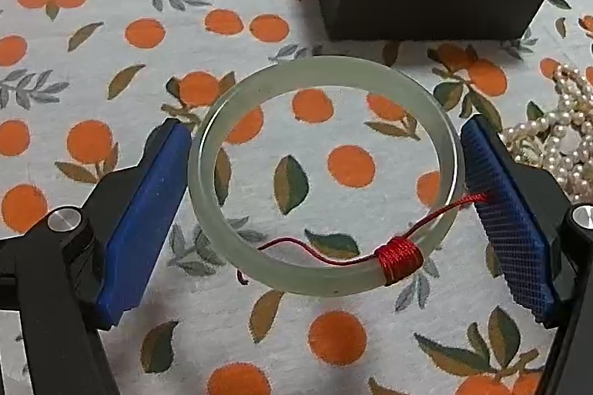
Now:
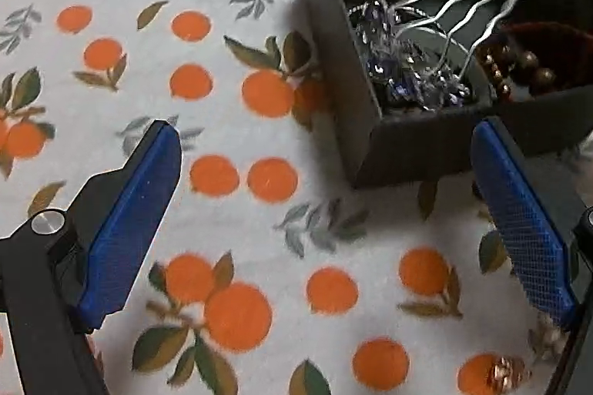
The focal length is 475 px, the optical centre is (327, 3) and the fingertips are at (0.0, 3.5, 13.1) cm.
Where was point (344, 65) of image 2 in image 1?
out of view
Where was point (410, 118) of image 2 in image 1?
out of view
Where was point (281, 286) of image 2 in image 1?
[272, 98]
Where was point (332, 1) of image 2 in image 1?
out of view
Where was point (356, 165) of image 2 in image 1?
[335, 12]
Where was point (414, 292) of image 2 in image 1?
[379, 116]
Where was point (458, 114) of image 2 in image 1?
out of view
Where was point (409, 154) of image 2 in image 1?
[376, 1]
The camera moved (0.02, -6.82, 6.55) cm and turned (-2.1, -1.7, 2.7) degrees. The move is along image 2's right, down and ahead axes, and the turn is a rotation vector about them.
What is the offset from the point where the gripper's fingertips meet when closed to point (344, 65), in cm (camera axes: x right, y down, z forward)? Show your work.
Same point in image 1: out of view, so can't triangulate
Estimated depth ~ 18.8 cm
Right of the camera = (x - centre x) * depth / focal length = (344 - 327) * 18.8 / 475 = 0.7 cm
Down from the camera = (y - centre y) * depth / focal length = (65 - 3) * 18.8 / 475 = 2.5 cm
Offset = (right, down, depth) - fingertips = (0.7, 2.5, 18.8) - (0.0, 3.5, 13.1) = (0.7, -1.0, 5.7) cm
Is that point where the fingertips would close? no
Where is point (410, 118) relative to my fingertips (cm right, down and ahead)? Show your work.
Same point in image 1: out of view, so can't triangulate
Estimated depth ~ 15.2 cm
Right of the camera ~ 2.8 cm
Down from the camera ~ 3.8 cm
Offset = (right, down, depth) - fingertips = (2.8, 3.8, 15.2) - (0.0, 3.5, 13.1) = (2.8, 0.3, 2.1) cm
Is that point where the fingertips would close? no
